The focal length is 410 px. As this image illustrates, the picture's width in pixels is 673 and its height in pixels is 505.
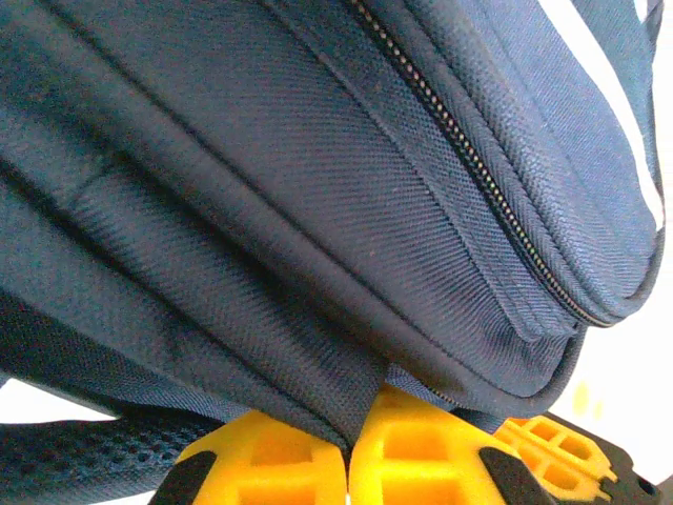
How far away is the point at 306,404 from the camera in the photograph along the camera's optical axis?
0.082 metres

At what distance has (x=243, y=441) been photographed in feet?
0.220

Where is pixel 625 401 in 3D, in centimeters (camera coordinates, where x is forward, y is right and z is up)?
(44.0, 30.9, -16.1)

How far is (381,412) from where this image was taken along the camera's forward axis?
0.248 feet

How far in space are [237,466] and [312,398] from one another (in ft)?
0.078

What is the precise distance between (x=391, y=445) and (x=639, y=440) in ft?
1.826

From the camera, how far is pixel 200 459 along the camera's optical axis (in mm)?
62

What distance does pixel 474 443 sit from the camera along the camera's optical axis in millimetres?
65

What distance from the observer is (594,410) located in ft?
1.318

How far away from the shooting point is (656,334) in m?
0.476

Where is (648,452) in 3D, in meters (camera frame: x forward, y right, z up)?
(0.486, 0.369, -0.239)

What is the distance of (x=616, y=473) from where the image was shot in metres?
0.150

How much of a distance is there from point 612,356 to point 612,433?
0.285 feet

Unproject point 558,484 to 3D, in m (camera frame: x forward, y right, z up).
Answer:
(0.148, 0.080, -0.085)

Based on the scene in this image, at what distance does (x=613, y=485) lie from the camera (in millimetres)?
145

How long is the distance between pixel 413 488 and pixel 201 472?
0.031 m
